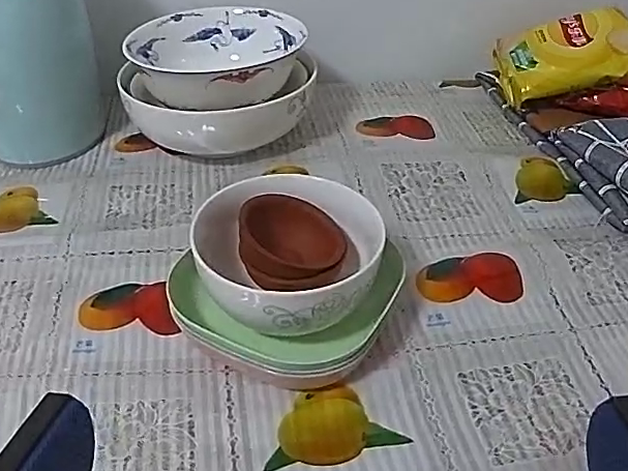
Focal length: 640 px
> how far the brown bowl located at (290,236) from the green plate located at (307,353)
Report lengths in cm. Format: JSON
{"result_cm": 8.3}
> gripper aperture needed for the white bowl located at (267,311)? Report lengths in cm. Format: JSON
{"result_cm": 11.9}
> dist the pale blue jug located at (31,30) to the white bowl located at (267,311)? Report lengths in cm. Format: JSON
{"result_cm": 35.5}
